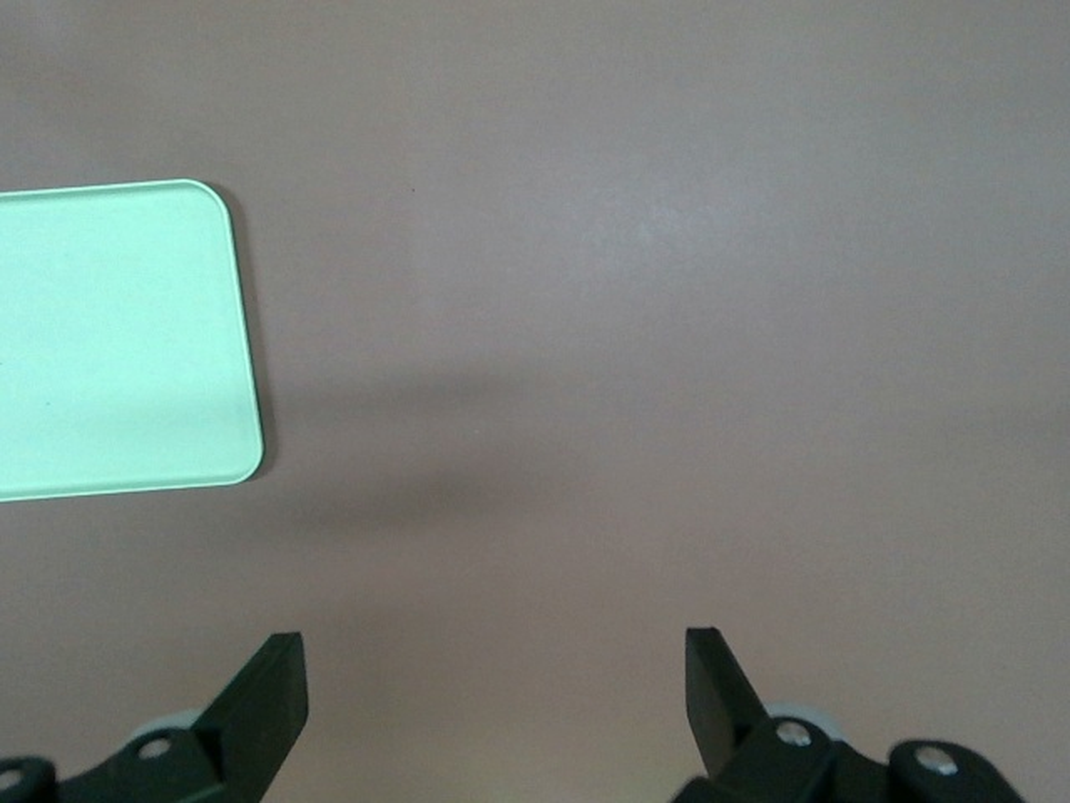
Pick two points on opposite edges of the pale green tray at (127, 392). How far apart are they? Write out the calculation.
Physical size ≈ 26.6 cm
Edges: (110, 186), (132, 488)
Size in the image = √((132 - 110)² + (488 - 186)²) = 303 px
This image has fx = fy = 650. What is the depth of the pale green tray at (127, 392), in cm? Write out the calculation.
Distance = focal length × physical size / size in the image = 650 × 26.6 / 303 = 57.1 cm
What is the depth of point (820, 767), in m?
0.096
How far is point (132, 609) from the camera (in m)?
0.615
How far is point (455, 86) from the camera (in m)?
0.530
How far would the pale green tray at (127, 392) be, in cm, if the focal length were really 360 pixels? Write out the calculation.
Distance = focal length × physical size / size in the image = 360 × 26.6 / 303 = 31.6 cm
